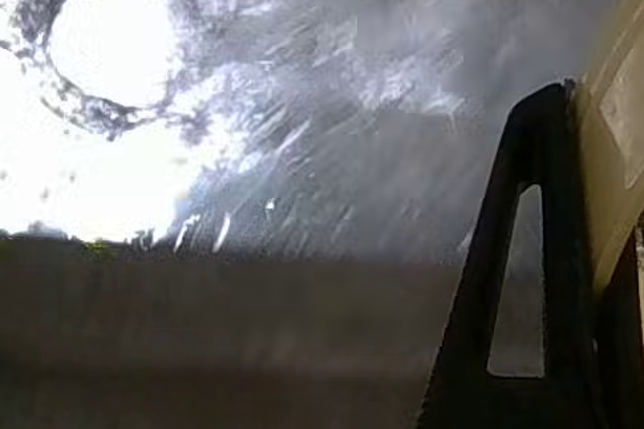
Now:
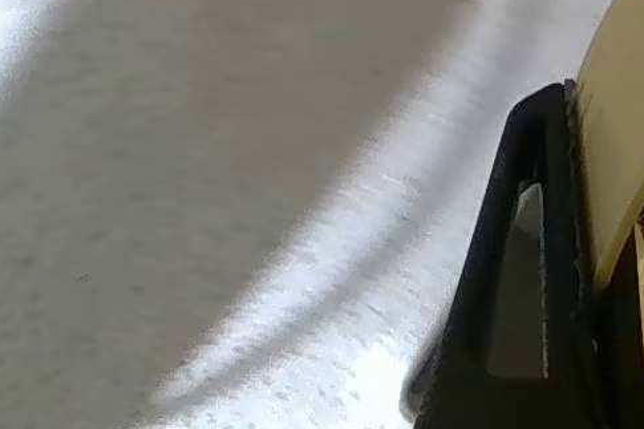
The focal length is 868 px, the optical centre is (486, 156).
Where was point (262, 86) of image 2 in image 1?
out of view
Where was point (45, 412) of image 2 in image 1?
out of view
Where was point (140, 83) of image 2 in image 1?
out of view
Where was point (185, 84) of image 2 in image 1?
out of view
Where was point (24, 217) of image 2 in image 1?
out of view
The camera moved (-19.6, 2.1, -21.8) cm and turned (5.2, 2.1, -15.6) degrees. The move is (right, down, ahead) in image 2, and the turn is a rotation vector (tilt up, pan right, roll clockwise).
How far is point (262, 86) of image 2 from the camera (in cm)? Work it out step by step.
Same point in image 1: out of view, so can't triangulate
Depth: about 27.7 cm
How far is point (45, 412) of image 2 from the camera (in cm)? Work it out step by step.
Same point in image 1: out of view, so can't triangulate
Depth: about 30.2 cm
